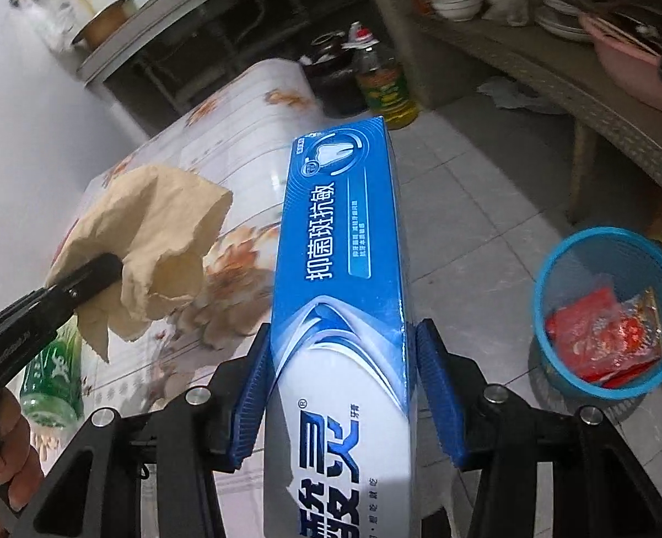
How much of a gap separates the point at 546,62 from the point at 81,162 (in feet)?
3.81

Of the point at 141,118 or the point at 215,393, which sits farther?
the point at 141,118

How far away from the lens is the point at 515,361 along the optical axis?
1.822 feet

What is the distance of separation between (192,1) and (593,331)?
1343 mm

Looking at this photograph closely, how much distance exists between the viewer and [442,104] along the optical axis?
1.02m

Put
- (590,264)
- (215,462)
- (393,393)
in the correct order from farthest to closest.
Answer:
(590,264) → (393,393) → (215,462)

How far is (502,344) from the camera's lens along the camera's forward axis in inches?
23.02

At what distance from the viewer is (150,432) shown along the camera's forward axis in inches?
2.74

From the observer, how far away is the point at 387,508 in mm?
75

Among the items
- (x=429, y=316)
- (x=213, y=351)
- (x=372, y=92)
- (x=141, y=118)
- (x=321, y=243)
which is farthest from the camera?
(x=141, y=118)

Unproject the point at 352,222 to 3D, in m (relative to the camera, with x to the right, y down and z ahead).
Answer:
(0.008, -0.017, 0.120)

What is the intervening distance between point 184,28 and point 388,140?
122.6 cm

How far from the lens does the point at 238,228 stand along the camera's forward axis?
0.29m

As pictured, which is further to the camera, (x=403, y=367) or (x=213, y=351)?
(x=213, y=351)

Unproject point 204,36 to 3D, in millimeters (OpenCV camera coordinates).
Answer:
(-571, -1010, 1157)

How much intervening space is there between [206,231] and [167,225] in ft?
0.08

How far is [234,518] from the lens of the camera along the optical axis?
0.15 m

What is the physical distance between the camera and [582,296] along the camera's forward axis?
0.46 m

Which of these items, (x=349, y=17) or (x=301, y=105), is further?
(x=349, y=17)

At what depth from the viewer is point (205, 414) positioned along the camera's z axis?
0.07 meters

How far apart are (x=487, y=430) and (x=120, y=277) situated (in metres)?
0.20

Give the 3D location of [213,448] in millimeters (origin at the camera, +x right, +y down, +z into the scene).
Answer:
(-27, 41, 66)

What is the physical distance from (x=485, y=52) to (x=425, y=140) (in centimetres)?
42.9
